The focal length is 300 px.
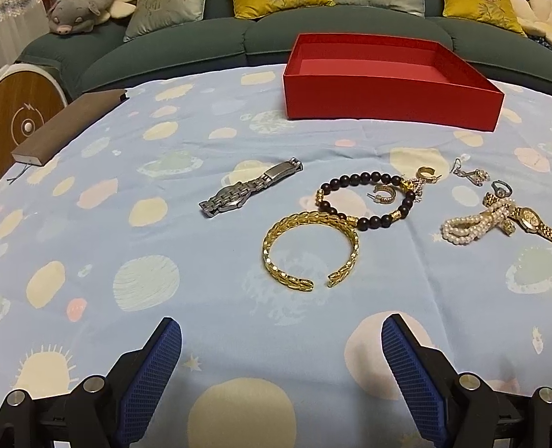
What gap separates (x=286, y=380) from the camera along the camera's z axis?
0.131m

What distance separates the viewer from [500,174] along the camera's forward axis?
218mm

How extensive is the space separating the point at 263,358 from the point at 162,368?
0.190 ft

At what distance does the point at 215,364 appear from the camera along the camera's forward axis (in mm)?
140

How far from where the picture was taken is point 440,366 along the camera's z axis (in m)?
0.077

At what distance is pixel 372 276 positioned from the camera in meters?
0.167

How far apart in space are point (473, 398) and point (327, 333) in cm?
9.1

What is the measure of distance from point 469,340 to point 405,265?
0.196 ft

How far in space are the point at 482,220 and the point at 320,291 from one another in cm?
12.4

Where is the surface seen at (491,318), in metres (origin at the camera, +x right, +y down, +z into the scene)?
(0.122, 0.052, 0.134)

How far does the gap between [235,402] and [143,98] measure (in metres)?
0.479

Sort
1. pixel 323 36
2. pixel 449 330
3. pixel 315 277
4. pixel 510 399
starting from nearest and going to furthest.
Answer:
pixel 510 399
pixel 449 330
pixel 315 277
pixel 323 36

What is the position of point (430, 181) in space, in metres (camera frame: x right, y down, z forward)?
(0.122, -0.035, 0.218)

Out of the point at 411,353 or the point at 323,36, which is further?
the point at 323,36

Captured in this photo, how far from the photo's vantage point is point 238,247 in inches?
7.64

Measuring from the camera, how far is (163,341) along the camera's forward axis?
0.101 m

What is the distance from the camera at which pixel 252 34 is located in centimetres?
86.9

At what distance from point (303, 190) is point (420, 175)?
0.313 ft

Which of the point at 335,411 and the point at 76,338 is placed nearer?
the point at 335,411

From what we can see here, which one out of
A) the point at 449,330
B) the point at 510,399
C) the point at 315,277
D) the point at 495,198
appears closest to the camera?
the point at 510,399

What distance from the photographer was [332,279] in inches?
6.48

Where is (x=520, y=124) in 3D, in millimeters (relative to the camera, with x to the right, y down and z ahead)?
(314, -136, 284)

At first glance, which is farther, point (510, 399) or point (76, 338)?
point (76, 338)
